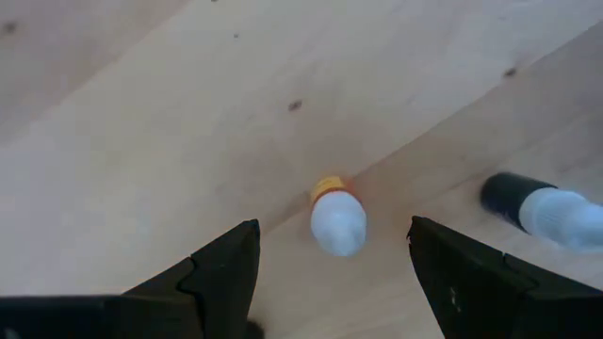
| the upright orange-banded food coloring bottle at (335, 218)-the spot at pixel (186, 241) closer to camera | The upright orange-banded food coloring bottle at (335, 218). |
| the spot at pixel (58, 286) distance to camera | 0.13 m. |
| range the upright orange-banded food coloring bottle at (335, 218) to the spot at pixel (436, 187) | 0.06 m. |
